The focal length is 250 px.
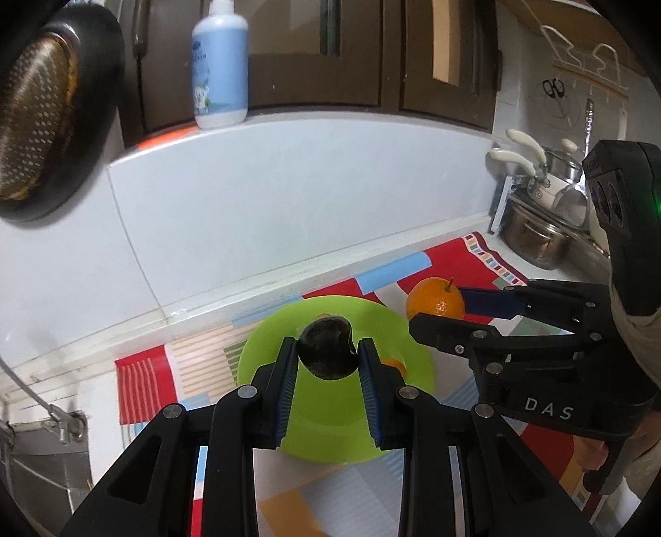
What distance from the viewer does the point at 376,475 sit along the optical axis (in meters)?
0.184

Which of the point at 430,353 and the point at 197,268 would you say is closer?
the point at 197,268

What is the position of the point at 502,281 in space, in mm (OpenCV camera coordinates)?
(341, 1, 411)

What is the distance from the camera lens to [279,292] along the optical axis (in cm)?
33.5

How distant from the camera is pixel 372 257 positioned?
390 millimetres

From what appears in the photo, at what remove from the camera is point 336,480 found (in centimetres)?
18.2

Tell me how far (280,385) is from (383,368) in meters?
0.042

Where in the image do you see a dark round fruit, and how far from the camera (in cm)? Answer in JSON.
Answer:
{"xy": [326, 347], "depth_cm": 10.7}

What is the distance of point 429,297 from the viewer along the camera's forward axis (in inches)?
5.64

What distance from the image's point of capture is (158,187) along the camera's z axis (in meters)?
0.195

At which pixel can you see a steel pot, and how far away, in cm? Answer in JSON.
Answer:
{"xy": [533, 244], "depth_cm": 43.7}

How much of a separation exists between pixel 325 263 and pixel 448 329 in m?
0.255

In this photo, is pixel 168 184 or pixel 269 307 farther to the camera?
pixel 269 307

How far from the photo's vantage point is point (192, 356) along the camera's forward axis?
27.7 cm

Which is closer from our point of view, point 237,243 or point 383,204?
point 237,243

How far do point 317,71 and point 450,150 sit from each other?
0.253 m

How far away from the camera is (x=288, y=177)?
264 millimetres

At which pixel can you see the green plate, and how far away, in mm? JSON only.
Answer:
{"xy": [322, 430], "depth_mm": 218}

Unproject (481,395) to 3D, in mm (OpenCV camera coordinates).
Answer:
(59, 44, 77)

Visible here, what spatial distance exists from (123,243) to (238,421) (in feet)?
0.818
